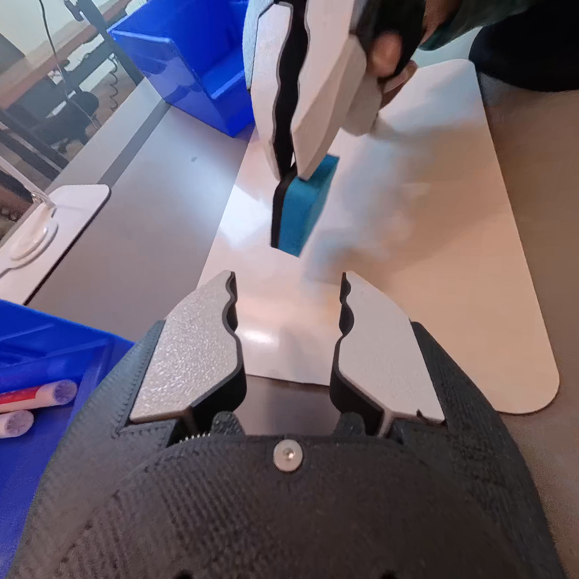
Q: dist the surface at column 55, row 543 to the surface at column 292, row 114? I need it in inches. Digits only.
A: 6.8
Q: What distance is the surface at column 29, row 273 from the camera at? I need it in inches. Digits only.
A: 12.3
Q: The surface at column 47, row 54 and the surface at column 29, row 273: distance? I need it in inches. Digits only.
A: 71.2
Q: I'd like to know the distance between the surface at column 208, row 366 and the surface at column 79, row 163. I need it in inches. Digits only.
A: 22.8
